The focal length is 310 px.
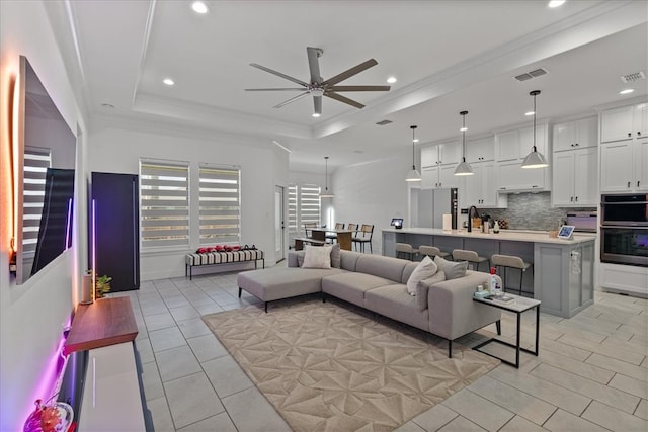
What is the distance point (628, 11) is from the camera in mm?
2850

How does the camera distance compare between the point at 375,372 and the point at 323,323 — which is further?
the point at 323,323

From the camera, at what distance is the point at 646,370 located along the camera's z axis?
2.70 meters

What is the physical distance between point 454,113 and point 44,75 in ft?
17.5

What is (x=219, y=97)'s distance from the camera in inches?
209

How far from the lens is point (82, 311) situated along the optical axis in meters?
2.82

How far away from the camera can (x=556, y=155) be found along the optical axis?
5.72 metres

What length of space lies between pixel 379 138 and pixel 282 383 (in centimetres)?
578

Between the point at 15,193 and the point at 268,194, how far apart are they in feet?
20.3

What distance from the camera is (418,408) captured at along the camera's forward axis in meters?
2.20

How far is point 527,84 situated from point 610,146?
2.16 metres

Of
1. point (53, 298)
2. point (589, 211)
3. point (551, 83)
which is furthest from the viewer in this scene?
point (589, 211)

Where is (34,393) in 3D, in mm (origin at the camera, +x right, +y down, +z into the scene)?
(-1475, 904, 1592)

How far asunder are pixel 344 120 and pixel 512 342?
15.2 feet

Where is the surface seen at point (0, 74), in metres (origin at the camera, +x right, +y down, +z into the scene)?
(-1.21, -0.53, 1.17)

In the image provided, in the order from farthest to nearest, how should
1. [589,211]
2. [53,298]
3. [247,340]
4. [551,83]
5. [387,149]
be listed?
1. [387,149]
2. [589,211]
3. [551,83]
4. [247,340]
5. [53,298]

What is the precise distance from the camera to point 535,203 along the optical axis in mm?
6207

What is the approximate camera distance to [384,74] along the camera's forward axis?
14.4 feet

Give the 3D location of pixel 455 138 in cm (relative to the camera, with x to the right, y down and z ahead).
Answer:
(300, -178, 713)

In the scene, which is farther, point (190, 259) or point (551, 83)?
point (190, 259)

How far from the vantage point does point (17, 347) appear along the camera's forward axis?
4.42 feet

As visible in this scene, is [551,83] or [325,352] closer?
[325,352]

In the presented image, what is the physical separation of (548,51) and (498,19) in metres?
0.73
